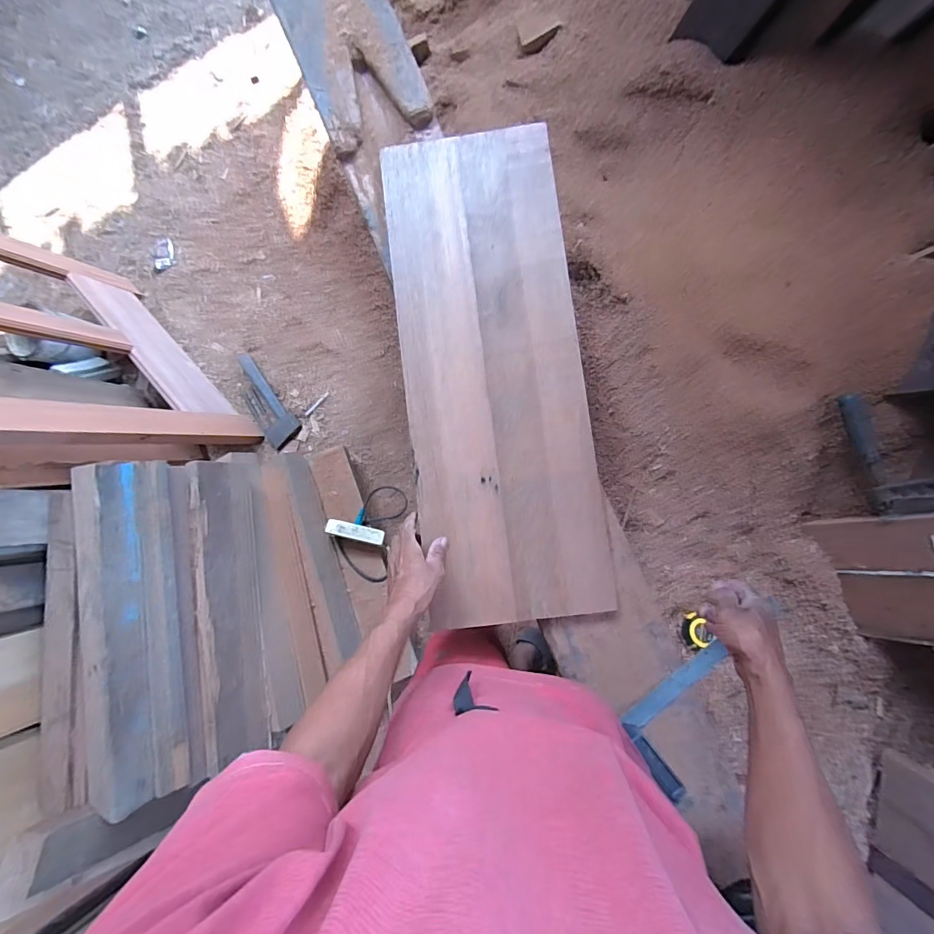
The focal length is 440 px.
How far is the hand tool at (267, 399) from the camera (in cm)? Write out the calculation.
Opposite edges: (238, 357), (297, 436)
Actual span across the line of sight ≈ 32.6 cm
Apparent span = √((297 - 238)² + (436 - 357)²) = 99 px
Depth = focal length · actual span / apparent span = 440 · 32.6 / 99 = 144.9 cm
